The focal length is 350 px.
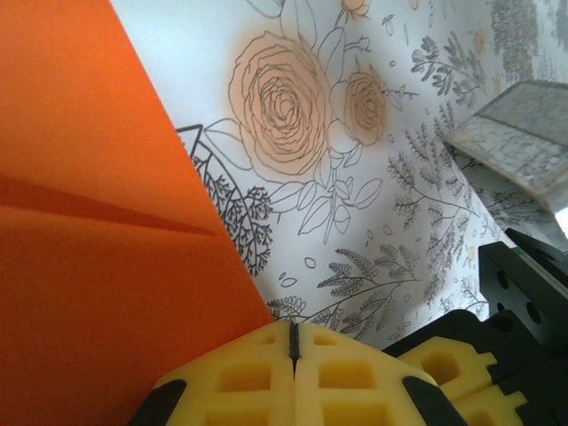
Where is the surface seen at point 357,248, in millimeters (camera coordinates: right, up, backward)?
(25, -12, -125)

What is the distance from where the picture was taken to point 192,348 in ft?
0.25

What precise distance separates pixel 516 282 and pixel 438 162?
0.08 metres

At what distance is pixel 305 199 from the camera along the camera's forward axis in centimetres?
10.4

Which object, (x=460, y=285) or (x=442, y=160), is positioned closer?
(x=442, y=160)

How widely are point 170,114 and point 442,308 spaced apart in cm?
17.2

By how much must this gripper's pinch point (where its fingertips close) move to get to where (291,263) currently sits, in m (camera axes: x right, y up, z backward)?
(0.000, 0.020, -0.007)

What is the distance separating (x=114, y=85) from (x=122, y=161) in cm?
1.4

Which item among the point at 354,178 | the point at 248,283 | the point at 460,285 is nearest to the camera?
the point at 248,283

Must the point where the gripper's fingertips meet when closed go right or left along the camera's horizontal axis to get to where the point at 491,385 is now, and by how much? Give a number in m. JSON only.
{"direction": "right", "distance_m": 0.053}

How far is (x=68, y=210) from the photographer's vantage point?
0.200 feet

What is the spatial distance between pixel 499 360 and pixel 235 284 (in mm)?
76

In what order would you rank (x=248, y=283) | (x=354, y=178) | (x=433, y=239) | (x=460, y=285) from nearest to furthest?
(x=248, y=283), (x=354, y=178), (x=433, y=239), (x=460, y=285)

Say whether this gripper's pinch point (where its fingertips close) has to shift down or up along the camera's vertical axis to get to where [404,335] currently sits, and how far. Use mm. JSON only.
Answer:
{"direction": "down", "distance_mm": 20}

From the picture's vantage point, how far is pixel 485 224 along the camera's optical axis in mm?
233

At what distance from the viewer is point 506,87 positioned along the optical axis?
0.26 m

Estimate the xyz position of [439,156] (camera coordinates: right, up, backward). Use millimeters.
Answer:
(78, 29, -175)

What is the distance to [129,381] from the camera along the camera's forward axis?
68 millimetres

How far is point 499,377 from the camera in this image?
0.09 m

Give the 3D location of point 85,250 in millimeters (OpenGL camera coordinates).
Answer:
(-37, -7, -63)

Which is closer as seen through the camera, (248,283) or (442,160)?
(248,283)

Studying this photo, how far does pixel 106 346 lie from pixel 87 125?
0.136 ft

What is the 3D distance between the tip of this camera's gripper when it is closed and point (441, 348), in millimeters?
47

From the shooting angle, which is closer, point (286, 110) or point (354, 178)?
point (286, 110)

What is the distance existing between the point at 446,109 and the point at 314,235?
12.0 cm

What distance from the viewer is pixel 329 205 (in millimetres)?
113

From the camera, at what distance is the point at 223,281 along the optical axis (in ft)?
0.27
